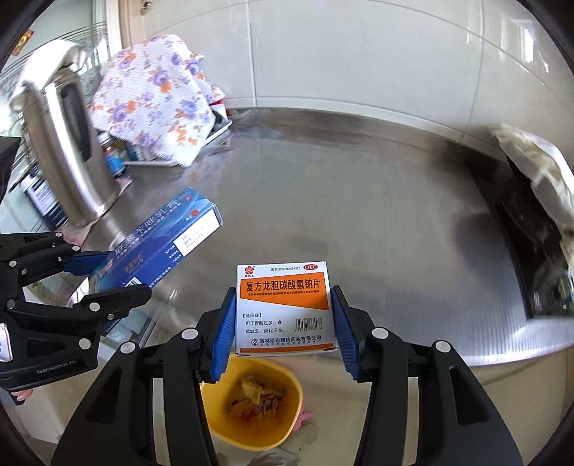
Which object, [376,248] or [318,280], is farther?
[376,248]

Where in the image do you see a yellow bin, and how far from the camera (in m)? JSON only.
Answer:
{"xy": [251, 405], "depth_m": 0.482}

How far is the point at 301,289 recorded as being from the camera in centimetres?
11.3

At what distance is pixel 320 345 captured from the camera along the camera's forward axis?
0.099 meters

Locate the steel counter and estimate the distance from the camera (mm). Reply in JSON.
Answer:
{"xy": [359, 197], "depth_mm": 327}

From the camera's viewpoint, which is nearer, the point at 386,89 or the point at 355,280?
the point at 355,280

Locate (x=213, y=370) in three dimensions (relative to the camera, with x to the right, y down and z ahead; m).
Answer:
(-0.027, 0.049, 0.067)

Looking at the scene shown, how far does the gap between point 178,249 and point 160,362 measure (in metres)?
0.093

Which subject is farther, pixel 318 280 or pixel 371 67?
pixel 371 67

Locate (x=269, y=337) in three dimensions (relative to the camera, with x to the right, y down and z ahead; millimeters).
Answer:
(-8, 49, 100)

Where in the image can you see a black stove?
(531, 237)

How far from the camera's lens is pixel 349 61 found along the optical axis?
386mm

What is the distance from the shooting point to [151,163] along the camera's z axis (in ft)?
1.388

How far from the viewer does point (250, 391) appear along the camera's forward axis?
0.493 metres

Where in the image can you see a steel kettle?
(65,154)

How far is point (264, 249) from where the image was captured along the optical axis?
0.869 feet

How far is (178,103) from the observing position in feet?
1.319

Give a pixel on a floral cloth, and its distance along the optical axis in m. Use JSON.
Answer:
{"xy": [158, 100], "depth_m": 0.390}

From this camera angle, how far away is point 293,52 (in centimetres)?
40.2

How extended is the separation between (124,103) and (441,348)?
66.4cm

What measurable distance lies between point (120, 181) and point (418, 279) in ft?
1.955

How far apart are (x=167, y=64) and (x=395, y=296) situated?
64.0 cm
